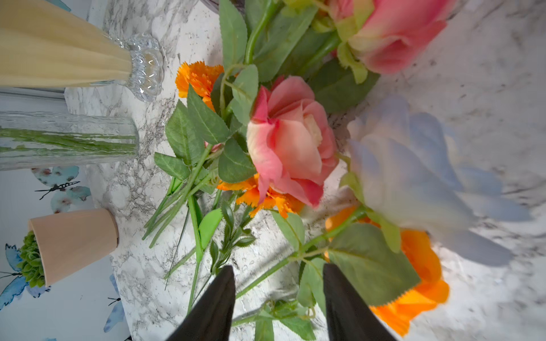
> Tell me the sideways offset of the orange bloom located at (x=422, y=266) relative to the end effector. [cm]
8.3 centimeters to the right
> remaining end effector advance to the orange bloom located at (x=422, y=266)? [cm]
1.2 centimeters
